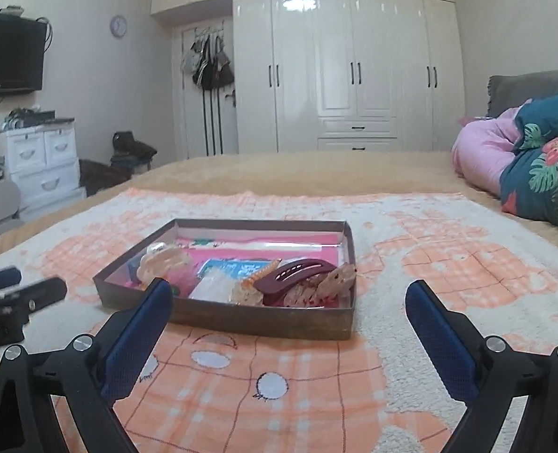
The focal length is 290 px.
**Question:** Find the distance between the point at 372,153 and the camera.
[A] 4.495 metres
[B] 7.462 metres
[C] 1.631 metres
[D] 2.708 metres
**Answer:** [C] 1.631 metres

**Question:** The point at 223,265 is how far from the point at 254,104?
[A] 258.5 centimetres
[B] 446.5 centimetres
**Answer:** [A] 258.5 centimetres

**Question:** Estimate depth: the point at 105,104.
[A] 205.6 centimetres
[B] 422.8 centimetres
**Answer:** [A] 205.6 centimetres

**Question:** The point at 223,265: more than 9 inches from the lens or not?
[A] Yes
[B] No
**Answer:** [A] Yes

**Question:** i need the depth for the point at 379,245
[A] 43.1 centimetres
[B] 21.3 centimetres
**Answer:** [A] 43.1 centimetres

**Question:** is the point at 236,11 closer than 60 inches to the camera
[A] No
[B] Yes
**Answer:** [A] No

